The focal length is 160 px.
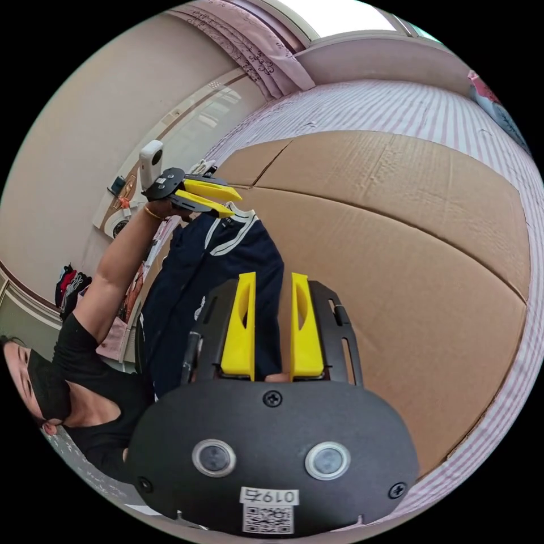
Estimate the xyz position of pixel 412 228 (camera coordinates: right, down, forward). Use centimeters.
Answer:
(29.7, -10.8, 26.1)

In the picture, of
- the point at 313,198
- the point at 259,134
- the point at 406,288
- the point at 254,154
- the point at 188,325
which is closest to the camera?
the point at 406,288

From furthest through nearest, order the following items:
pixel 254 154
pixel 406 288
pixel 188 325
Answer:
1. pixel 254 154
2. pixel 188 325
3. pixel 406 288

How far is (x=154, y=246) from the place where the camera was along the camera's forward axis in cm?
143.1

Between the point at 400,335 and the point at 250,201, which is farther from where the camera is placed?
the point at 250,201

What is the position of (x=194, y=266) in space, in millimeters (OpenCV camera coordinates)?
(-358, -56, 659)

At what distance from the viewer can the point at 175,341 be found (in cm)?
57.7

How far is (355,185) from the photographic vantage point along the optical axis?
0.38m

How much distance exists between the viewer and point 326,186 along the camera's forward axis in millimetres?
435

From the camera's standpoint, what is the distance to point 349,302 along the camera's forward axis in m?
0.29

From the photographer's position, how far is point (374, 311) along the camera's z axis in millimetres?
260

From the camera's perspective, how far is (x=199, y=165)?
125.7 centimetres

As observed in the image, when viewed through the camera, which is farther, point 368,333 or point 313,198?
point 313,198

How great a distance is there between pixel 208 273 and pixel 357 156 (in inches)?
26.78

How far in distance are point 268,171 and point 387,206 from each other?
57.7 cm

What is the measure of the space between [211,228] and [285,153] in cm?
52.3

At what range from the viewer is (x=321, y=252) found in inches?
14.53

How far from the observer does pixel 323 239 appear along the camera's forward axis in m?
0.38

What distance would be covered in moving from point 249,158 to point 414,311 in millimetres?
1146

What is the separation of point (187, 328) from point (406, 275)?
69.2 cm

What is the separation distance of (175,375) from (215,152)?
248.4cm

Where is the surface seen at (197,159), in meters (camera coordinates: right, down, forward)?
(-1.166, -1.783, 1.847)

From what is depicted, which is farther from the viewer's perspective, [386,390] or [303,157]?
[303,157]
